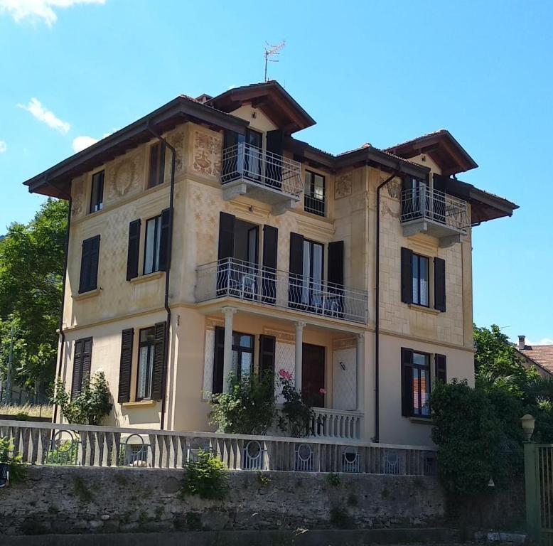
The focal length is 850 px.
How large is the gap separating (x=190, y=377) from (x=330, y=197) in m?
8.38

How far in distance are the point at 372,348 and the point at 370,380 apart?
984mm

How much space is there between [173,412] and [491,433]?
8.10 m

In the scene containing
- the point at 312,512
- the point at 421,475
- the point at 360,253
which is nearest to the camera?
the point at 312,512

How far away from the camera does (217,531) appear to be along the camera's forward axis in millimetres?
16406

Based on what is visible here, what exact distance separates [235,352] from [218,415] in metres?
2.89

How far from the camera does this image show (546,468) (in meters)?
20.3

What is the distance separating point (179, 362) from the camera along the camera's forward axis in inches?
846

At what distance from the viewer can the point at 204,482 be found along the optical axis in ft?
53.8

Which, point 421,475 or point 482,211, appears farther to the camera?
point 482,211

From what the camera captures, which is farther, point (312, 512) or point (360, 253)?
point (360, 253)

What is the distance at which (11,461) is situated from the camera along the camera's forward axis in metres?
14.1

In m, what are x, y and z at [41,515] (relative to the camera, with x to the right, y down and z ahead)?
(-3.96, 4.08, 14.27)

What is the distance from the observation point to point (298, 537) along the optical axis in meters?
17.5

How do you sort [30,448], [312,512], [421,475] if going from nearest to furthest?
[30,448] < [312,512] < [421,475]

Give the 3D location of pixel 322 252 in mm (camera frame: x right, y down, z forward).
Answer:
(1436, -634, 26516)

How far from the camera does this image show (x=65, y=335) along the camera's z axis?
86.6 feet

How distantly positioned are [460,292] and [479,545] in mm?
10274

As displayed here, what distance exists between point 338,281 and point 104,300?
7071 millimetres

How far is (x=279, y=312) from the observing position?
22.8 metres

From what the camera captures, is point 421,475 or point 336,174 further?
point 336,174

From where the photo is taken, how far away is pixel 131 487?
1555 cm

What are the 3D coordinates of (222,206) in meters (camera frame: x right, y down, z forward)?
(-1.50, -1.83, 23.36)
